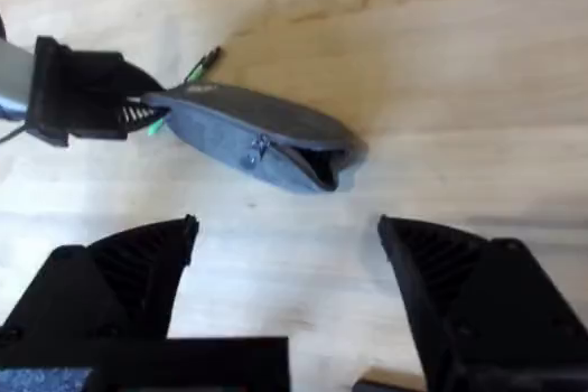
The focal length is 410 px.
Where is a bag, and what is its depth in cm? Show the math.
Pixel: (245, 118)
Edges: (154, 93), (353, 170)
Span in pixels = √((353 - 154)² + (170 - 93)²) = 213 px
Real span ≈ 21.6 cm
Distance = focal length × real span / span in pixels = 410 × 21.6 / 213 = 41.6 cm
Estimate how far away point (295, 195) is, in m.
0.445
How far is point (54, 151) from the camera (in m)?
0.631
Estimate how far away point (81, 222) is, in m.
0.594
